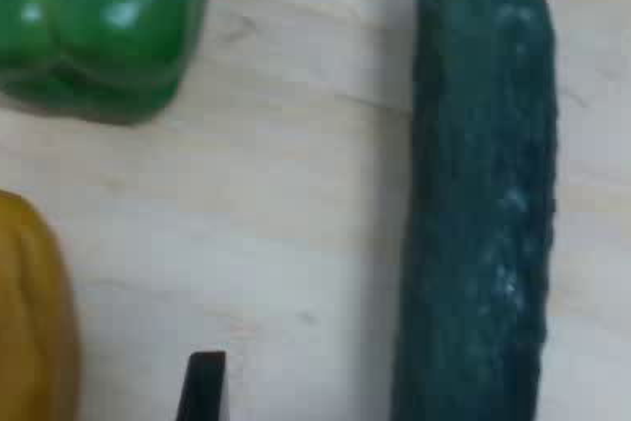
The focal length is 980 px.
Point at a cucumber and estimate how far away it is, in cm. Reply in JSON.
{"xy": [480, 232], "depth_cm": 24.9}
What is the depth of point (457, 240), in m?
0.250
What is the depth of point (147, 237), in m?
0.294
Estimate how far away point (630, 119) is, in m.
0.308
